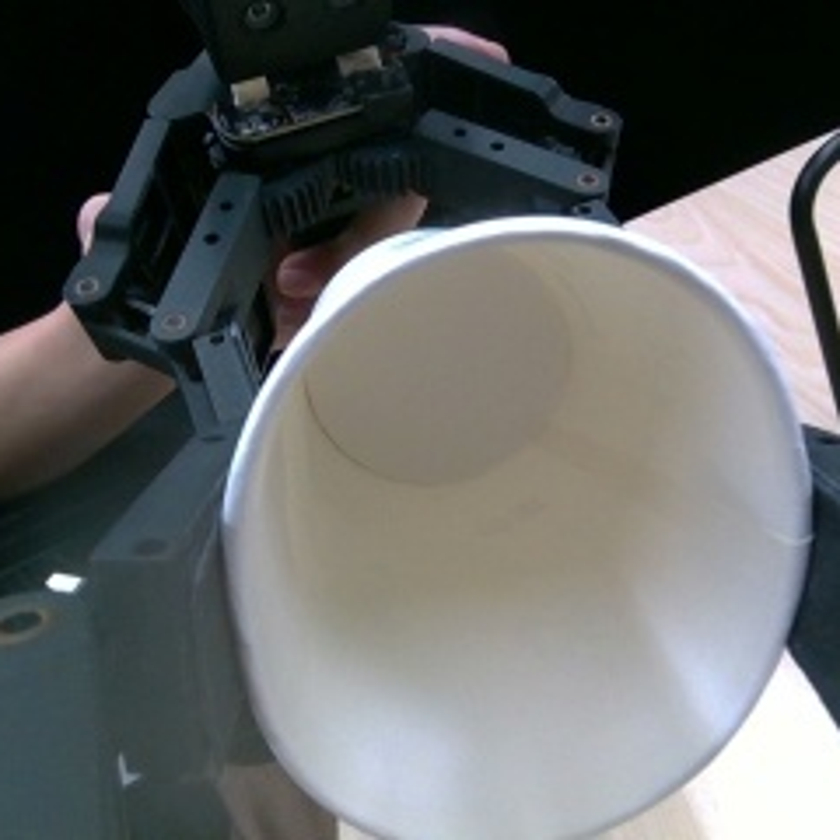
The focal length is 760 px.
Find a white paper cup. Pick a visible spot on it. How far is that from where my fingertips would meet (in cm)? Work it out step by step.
Where the fingertips would meet: at (503, 463), depth ≈ 11.2 cm
White paper cup: at (519, 502), depth ≈ 13.3 cm
Ahead = object depth - fingertip depth = 13.3 - 11.2 = 2.1 cm
Right of the fingertips ≈ 0.5 cm
Down from the fingertips ≈ 0.8 cm
Distance = sqrt(ahead^2 + right^2 + down^2) = sqrt(2.1^2 + 0.5^2 + 0.8^2) = 2.3 cm
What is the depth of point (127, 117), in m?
0.950
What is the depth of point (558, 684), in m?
0.097
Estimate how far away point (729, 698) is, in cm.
8.6
